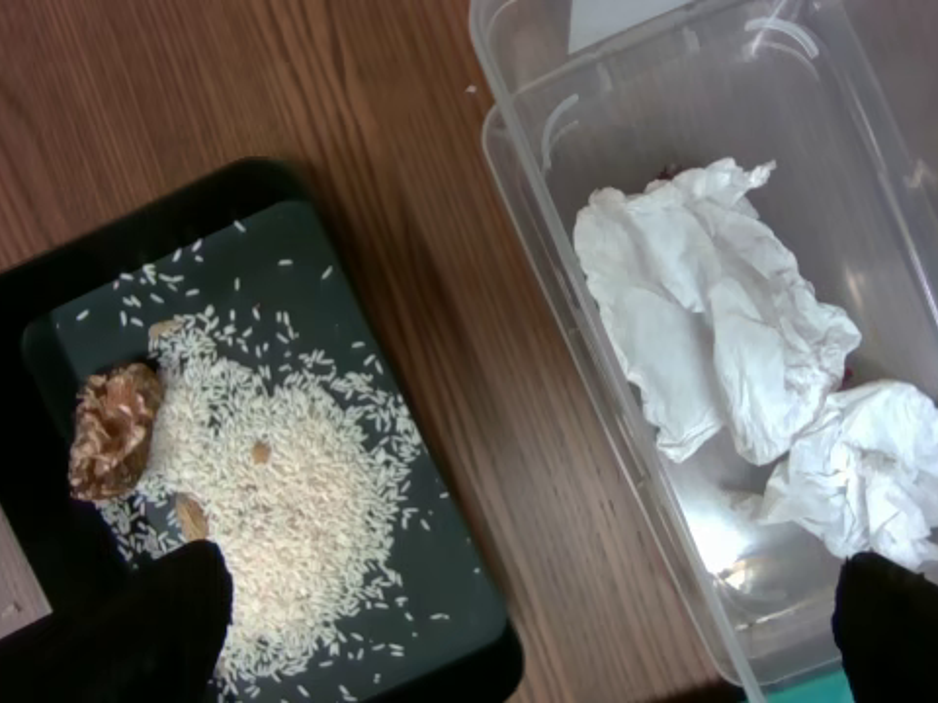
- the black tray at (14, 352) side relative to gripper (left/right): left
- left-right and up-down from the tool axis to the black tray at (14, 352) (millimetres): left by 259, then down by 64
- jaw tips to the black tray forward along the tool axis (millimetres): 209
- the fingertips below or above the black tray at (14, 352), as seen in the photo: below
